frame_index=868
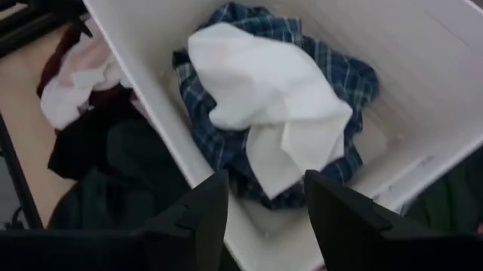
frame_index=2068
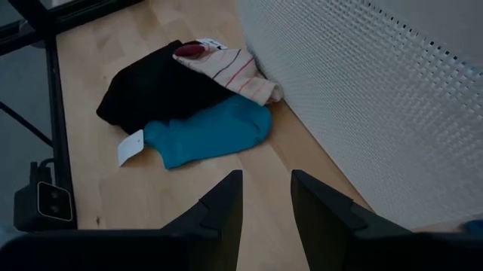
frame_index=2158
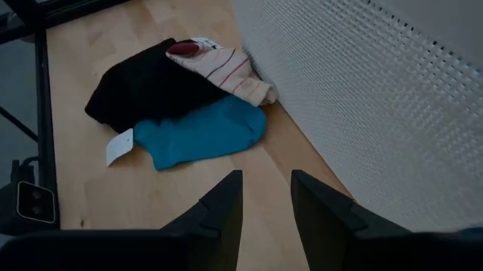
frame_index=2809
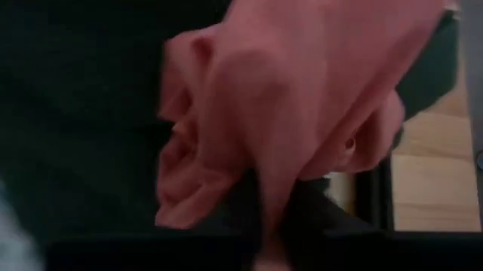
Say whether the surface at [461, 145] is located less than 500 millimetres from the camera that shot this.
yes
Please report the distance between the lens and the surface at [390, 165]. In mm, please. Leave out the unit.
226
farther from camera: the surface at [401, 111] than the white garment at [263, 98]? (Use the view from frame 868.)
yes
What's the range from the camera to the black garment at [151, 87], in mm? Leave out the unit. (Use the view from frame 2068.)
329
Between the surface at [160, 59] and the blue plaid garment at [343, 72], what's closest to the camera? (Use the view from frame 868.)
blue plaid garment at [343, 72]
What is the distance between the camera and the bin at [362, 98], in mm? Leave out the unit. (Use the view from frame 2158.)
179
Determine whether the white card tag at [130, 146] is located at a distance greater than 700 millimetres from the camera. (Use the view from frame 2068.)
no
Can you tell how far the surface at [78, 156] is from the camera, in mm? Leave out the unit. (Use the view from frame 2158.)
328
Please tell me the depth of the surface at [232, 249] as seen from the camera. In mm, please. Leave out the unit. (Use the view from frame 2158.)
75
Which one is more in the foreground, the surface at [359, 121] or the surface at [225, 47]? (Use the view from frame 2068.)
surface at [359, 121]
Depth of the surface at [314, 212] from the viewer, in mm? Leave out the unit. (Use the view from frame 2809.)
66
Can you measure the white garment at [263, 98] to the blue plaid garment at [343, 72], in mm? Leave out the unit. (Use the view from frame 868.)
136
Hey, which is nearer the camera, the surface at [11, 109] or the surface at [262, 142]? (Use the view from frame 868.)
surface at [262, 142]
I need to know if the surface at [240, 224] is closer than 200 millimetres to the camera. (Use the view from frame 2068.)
yes
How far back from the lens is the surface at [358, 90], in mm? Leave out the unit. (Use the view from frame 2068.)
188
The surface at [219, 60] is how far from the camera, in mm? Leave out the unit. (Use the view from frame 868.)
311
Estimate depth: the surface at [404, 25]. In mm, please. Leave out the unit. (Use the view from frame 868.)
304
